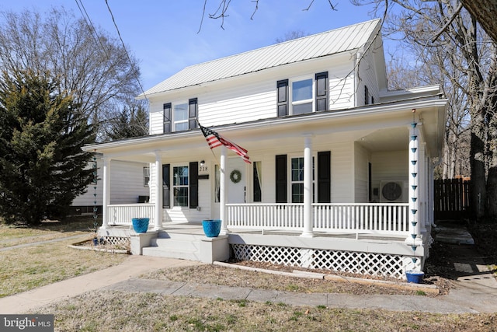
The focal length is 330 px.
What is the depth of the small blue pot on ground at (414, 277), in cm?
619.1
